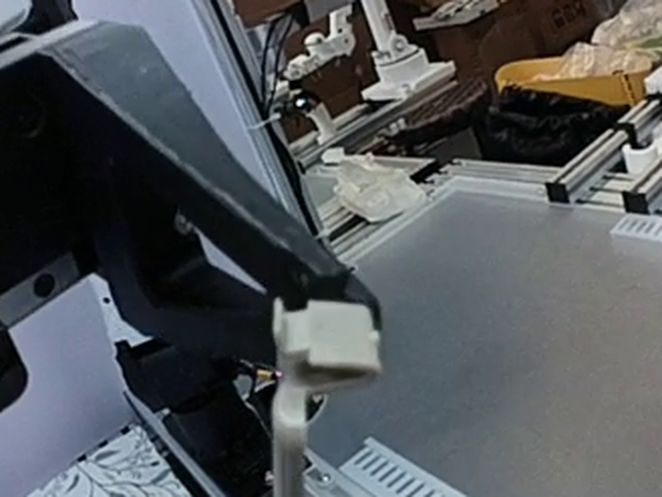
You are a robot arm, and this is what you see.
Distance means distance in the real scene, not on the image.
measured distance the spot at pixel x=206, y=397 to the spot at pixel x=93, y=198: 449 mm
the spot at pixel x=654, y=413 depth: 446 mm
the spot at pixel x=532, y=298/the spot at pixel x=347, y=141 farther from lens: the spot at pixel x=347, y=141
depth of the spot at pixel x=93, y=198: 131 mm
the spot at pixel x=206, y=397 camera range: 556 mm
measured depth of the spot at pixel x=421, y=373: 601 mm
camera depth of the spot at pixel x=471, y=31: 3454 mm
